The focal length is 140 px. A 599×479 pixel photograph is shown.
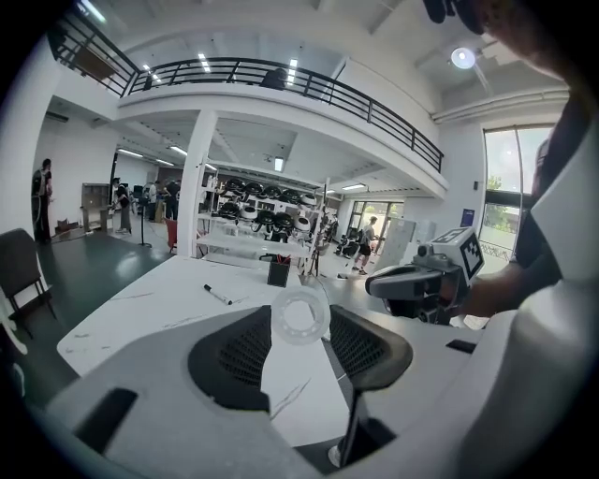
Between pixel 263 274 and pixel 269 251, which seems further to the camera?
pixel 269 251

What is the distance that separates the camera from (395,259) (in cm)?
368.3

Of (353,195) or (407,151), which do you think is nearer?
(407,151)

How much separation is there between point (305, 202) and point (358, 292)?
6.075ft

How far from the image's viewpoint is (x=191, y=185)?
5.627ft

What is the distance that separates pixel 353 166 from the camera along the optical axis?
3548mm

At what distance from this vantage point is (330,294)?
84.47 inches

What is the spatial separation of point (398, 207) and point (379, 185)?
3.327ft

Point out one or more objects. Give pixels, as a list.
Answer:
- tape [277,315]

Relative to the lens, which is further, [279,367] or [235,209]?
[235,209]

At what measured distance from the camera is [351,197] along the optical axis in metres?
5.32

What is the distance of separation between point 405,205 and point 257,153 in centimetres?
500.0

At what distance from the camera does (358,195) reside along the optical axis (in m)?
5.22

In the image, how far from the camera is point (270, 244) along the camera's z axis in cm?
282.7

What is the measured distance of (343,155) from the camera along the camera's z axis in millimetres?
3062

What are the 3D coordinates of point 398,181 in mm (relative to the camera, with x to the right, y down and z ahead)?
(2909, -1664, 3516)

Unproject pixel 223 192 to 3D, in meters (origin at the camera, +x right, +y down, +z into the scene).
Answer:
(-1.125, -0.670, 1.899)

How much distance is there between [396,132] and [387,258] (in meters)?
3.45
